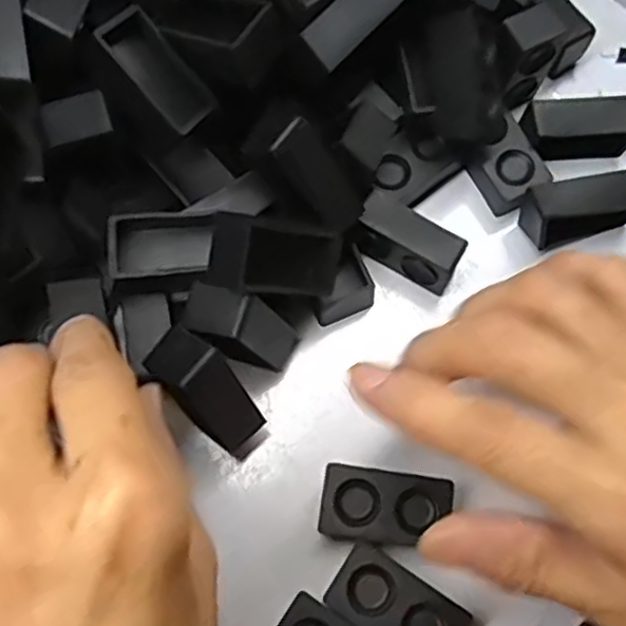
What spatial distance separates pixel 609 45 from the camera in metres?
0.31

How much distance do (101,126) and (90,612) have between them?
156 millimetres

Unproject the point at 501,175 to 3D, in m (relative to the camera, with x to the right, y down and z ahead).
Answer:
(0.073, -0.053, 0.272)

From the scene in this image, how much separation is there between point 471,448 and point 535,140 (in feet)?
0.49

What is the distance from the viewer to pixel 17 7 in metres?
0.22

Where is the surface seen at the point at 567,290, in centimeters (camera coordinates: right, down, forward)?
(7.1, -0.6, 19.5)

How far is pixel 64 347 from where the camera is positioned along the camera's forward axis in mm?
181

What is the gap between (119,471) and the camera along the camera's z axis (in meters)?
0.14

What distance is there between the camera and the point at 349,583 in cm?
22.5

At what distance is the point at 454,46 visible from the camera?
25.6 cm

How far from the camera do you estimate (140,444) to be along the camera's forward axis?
14.9 cm

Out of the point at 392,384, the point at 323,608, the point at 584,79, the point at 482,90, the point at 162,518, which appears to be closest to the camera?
the point at 162,518

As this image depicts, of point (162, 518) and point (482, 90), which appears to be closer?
point (162, 518)

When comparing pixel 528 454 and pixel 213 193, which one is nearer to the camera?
pixel 528 454

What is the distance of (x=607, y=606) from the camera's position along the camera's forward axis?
17.4 cm

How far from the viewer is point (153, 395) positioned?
0.21 metres

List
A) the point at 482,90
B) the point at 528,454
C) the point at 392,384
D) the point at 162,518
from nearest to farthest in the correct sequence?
the point at 162,518, the point at 528,454, the point at 392,384, the point at 482,90

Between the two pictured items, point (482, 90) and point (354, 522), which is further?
point (482, 90)

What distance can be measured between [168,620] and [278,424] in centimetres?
11.7

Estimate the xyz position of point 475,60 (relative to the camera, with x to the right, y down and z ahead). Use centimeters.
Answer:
(5.9, -9.1, 25.5)

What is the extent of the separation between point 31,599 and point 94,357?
5.9cm

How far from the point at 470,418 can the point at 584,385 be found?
31 mm

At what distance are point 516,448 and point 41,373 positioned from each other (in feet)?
0.38
